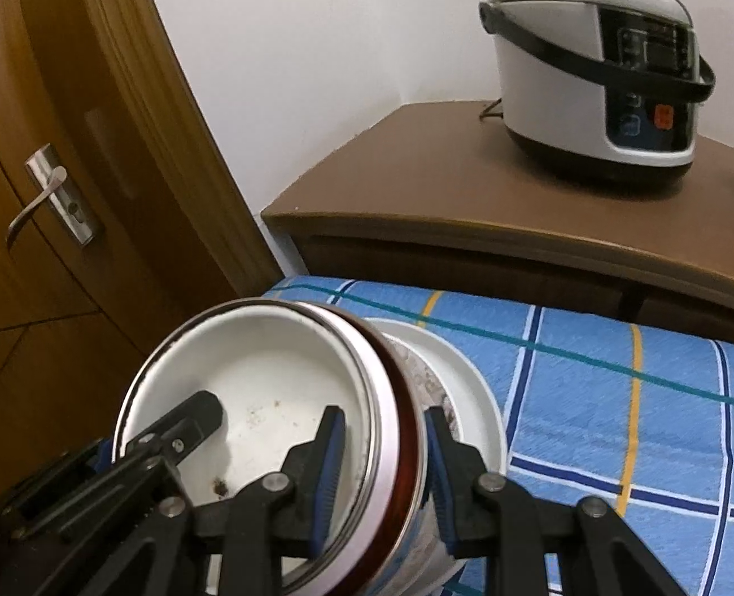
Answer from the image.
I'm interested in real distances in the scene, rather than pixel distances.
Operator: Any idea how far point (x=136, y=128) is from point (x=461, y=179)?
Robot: 29.9 centimeters
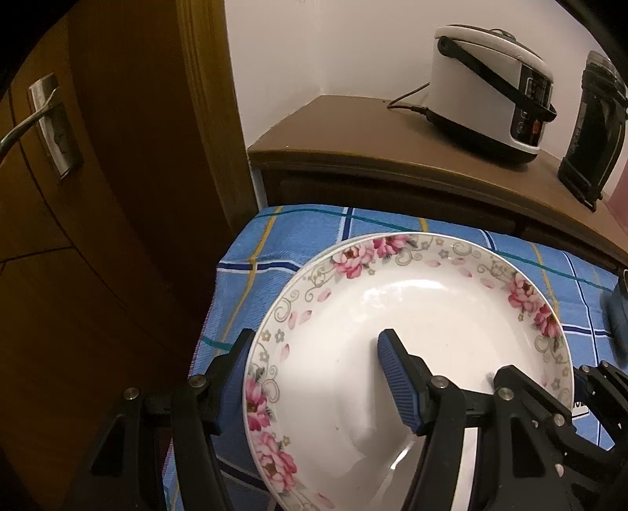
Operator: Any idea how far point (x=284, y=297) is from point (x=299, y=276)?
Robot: 1.4 centimeters
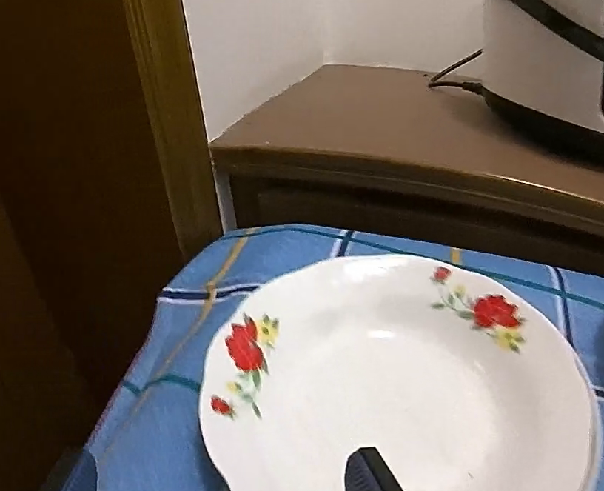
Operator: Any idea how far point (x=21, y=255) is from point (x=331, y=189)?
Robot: 33.1 centimeters
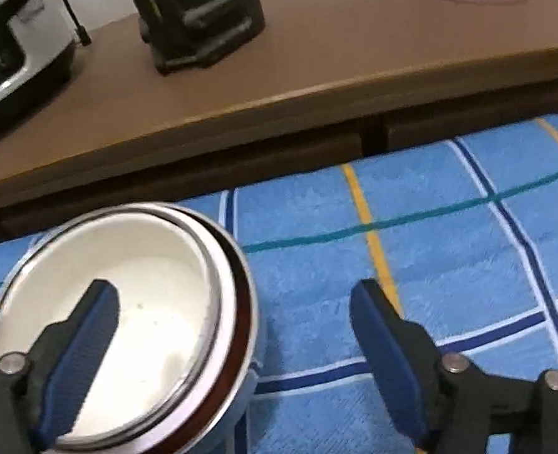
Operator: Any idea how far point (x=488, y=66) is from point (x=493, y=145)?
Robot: 5.5 centimeters
